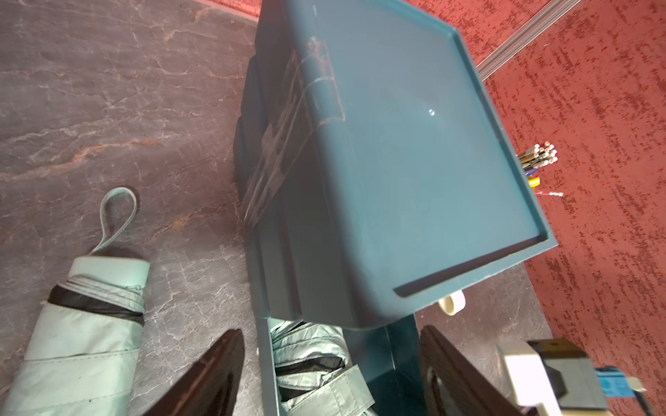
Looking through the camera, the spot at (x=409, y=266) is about 105mm away.
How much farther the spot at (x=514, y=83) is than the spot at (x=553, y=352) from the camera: 492mm.
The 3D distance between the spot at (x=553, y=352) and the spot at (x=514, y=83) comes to 735mm.
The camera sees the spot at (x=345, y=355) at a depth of 225mm.
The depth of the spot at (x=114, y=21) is 304mm.
